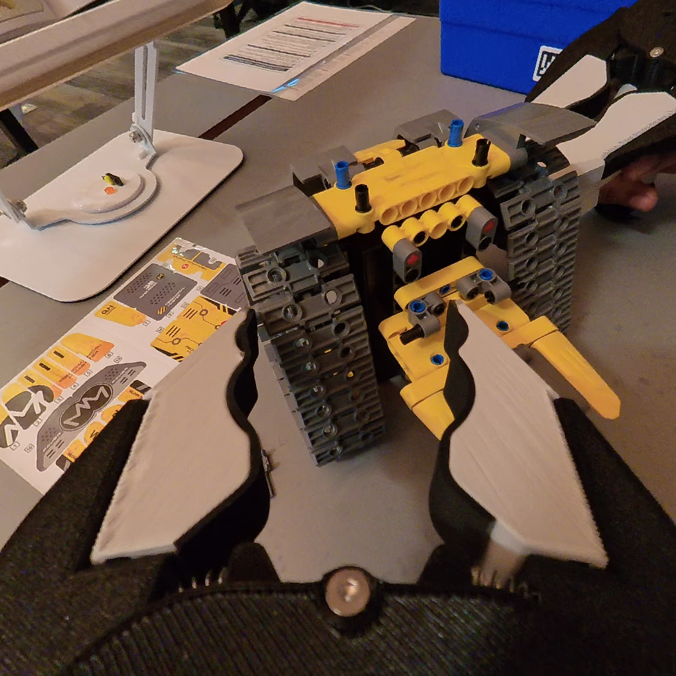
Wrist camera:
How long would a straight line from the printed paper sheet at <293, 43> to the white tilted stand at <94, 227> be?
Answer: The distance of the printed paper sheet at <293, 43> from the white tilted stand at <94, 227> is about 41.3cm.
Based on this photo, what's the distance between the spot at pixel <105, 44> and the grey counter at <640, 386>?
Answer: A straight line from the spot at pixel <105, 44> to the grey counter at <640, 386> would be 37.1cm long.
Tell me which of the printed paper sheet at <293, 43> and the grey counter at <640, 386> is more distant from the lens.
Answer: From the camera's viewpoint, the farther of the printed paper sheet at <293, 43> and the grey counter at <640, 386> is the printed paper sheet.
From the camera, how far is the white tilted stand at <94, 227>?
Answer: Measured from the camera, the white tilted stand at <94, 227> is 34.8cm away.
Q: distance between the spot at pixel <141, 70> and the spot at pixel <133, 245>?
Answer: The 3D distance between the spot at pixel <141, 70> and the spot at pixel <133, 245> comes to 14.4cm.
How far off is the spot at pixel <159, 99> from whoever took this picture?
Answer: The range from the camera to the spot at pixel <159, 99> is 50.0cm.
